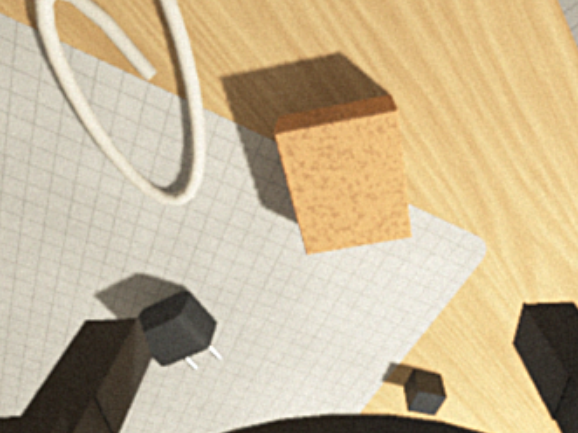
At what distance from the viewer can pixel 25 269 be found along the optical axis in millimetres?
279

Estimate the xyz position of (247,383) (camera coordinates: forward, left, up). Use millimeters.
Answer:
(313, 29, -121)

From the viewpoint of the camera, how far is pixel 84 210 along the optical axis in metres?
0.257

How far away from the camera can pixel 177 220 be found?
255 mm

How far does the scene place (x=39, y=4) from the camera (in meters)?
0.206

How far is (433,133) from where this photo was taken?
22.0 centimetres

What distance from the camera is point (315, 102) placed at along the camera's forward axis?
8.61 inches

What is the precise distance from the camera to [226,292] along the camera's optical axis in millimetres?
276

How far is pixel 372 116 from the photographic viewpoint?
19.1cm
